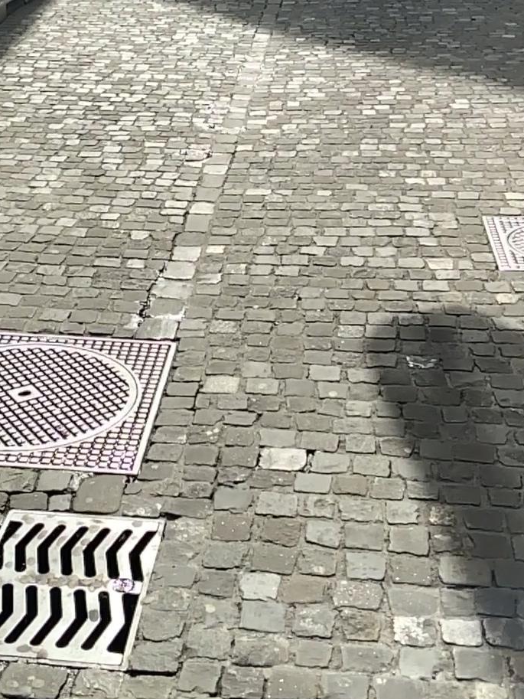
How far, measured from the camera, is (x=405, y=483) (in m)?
3.14

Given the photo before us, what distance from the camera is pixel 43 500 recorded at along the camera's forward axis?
10.0 ft

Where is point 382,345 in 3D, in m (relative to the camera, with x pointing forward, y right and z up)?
(3.87, 0.38, 0.02)

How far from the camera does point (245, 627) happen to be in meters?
2.63

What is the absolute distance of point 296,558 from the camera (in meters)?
2.86

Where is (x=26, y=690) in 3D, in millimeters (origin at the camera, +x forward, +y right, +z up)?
(2436, -456, -652)

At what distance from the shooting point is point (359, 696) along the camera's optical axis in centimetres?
244

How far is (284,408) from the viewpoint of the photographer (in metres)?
3.51

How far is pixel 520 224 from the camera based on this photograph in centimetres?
475

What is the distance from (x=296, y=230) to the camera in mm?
4769

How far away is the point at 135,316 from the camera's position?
161 inches
